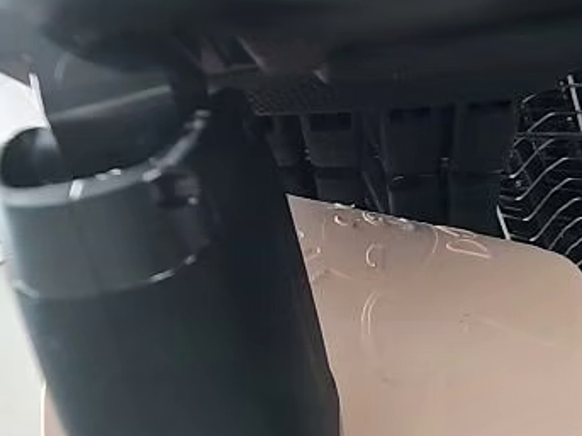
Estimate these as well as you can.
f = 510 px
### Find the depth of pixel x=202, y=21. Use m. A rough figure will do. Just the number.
0.06

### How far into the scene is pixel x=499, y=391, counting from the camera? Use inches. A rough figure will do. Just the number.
4

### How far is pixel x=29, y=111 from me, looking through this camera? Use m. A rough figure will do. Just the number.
0.74

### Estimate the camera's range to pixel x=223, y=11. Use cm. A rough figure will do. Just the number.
5

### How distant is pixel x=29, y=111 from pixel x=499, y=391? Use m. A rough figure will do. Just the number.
0.78

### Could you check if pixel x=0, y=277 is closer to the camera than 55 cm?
no

